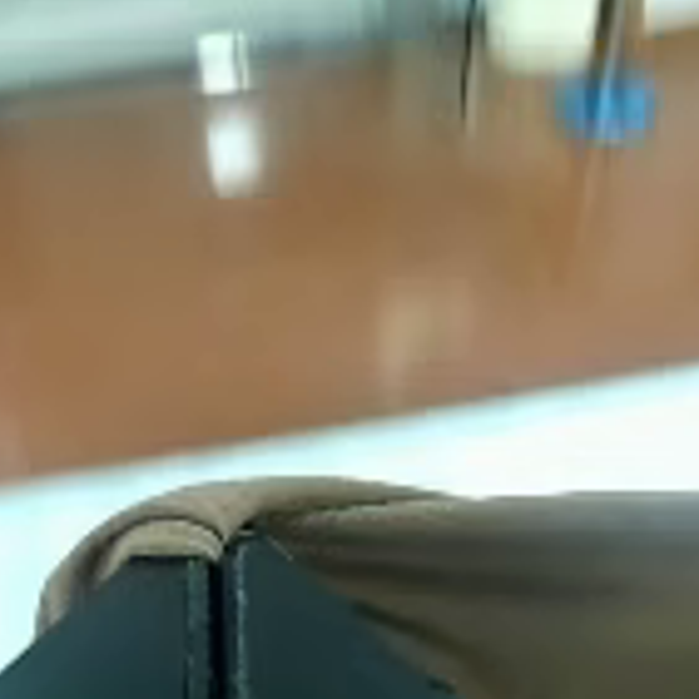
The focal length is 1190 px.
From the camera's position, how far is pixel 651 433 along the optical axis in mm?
918

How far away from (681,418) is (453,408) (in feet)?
0.560

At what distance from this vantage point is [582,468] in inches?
35.11

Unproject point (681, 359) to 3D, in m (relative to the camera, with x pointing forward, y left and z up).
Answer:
(0.975, -0.262, -0.008)

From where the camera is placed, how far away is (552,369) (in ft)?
3.163

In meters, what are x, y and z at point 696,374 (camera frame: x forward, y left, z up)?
(0.965, -0.270, -0.020)

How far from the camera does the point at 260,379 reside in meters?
0.946

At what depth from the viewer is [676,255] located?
42.13 inches

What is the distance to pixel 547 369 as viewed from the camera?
3.163 feet

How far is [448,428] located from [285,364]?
0.466ft

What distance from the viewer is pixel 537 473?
0.886 meters

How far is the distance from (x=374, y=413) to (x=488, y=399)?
0.090 meters

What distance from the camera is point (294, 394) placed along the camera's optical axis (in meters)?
0.936

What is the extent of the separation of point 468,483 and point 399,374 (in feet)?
0.391

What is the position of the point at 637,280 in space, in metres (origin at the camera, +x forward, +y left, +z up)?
(1.044, -0.243, 0.059)

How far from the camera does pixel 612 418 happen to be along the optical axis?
0.928 metres

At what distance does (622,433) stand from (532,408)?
0.222 feet
